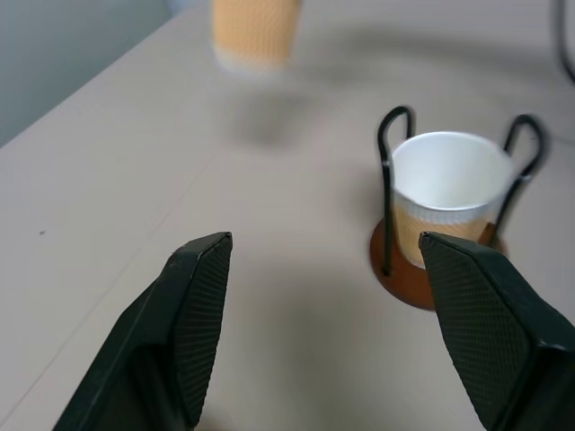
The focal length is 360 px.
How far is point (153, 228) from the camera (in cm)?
39.0
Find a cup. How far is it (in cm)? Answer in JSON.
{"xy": [454, 181], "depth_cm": 24.9}
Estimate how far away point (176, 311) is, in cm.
6.4
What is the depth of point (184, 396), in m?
0.066
